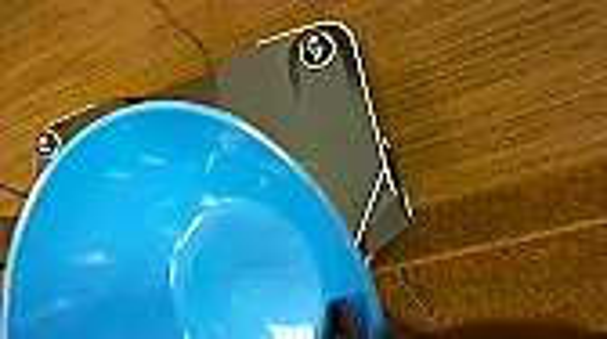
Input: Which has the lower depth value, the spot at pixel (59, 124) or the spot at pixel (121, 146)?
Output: spot at pixel (121, 146)
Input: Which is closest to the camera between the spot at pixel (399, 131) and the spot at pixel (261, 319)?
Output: spot at pixel (261, 319)
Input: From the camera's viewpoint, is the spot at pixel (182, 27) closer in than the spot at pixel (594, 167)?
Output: No.
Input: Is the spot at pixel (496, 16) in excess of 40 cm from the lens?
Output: Yes.
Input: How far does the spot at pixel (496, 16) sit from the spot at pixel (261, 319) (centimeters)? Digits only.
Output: 69.8
